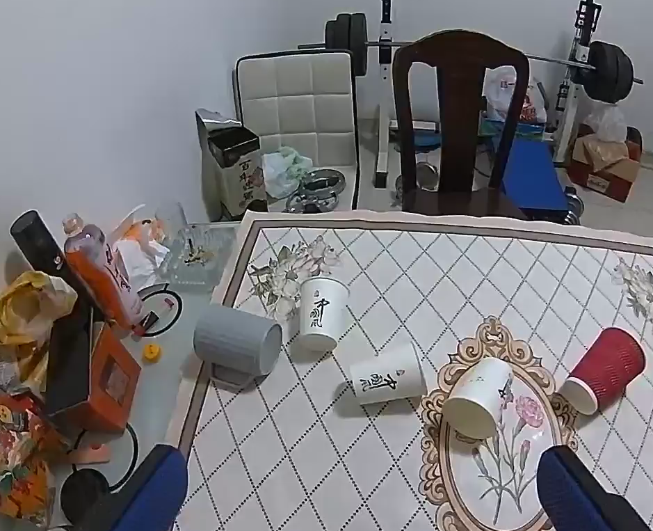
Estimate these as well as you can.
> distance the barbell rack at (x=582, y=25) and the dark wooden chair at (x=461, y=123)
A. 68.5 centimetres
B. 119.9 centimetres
B
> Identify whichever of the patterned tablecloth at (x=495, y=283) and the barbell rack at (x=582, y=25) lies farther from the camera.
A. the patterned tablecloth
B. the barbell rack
B
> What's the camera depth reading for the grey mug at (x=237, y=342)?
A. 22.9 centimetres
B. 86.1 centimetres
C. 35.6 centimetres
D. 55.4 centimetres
D
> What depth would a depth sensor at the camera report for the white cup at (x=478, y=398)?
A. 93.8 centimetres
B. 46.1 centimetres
B
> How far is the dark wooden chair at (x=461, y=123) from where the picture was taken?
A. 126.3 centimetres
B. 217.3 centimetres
A
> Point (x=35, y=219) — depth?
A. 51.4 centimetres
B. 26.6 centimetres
A
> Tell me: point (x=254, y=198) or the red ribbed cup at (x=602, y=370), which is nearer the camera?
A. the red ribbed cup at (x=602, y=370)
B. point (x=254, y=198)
A
